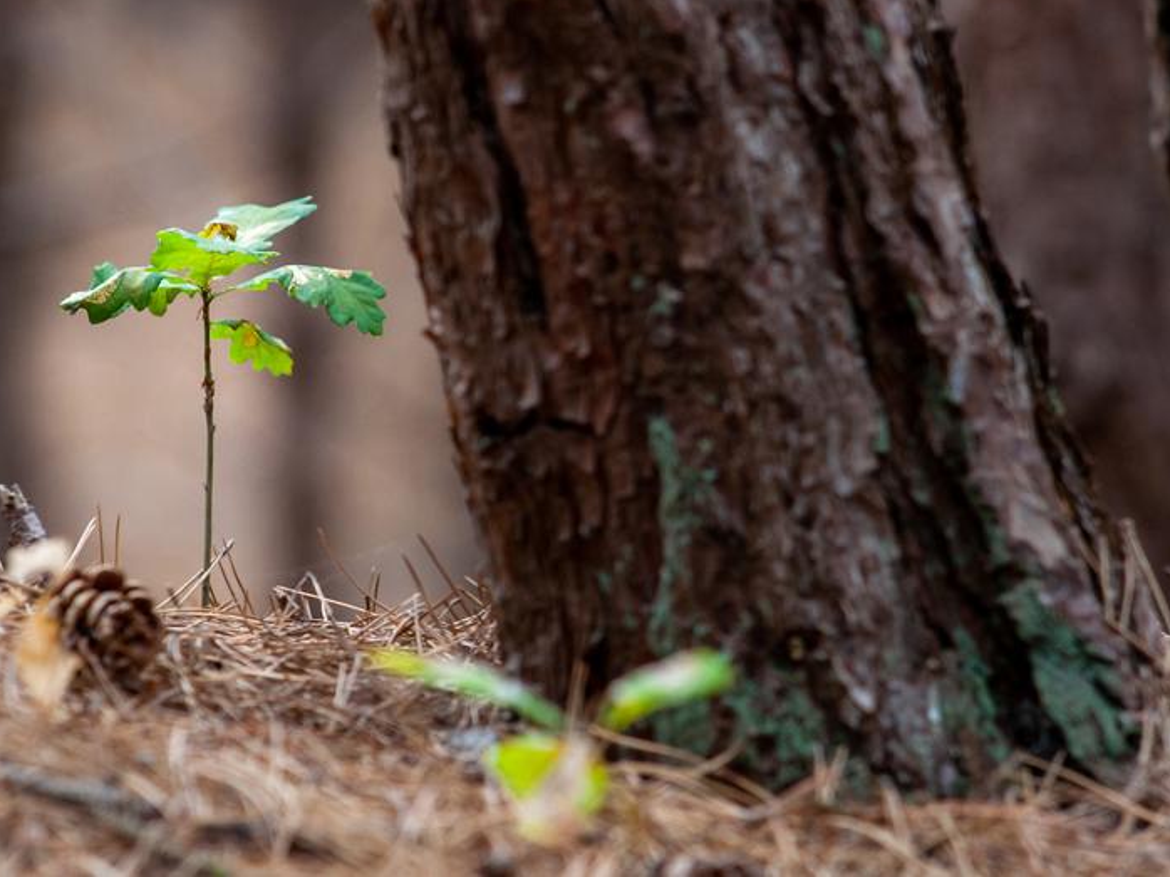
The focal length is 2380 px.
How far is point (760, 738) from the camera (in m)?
0.875
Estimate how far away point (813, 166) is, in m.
0.885
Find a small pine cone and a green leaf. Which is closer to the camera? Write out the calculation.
Small pine cone: pixel (108, 622), depth: about 91.1 cm
Green leaf: pixel (470, 683), depth: about 78.5 cm
Comparison: 78.5 < 91.1
Closer: green leaf
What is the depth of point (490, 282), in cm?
89.4
